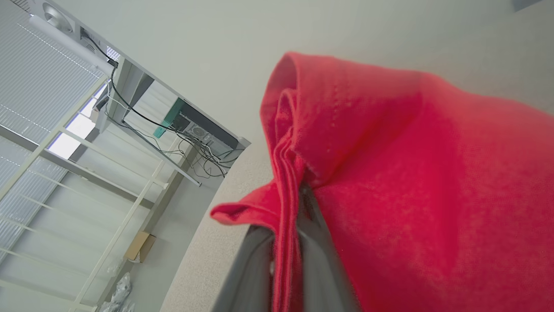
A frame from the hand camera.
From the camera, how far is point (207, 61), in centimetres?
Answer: 71.0cm.
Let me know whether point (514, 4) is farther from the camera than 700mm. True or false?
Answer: False
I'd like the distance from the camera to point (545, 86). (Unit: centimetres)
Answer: That's 18.1cm.
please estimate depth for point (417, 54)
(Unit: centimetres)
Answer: 49.6cm or so.
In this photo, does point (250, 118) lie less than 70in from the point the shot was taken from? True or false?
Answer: True
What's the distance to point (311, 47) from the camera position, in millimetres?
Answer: Point (311, 47) sits about 582mm away.
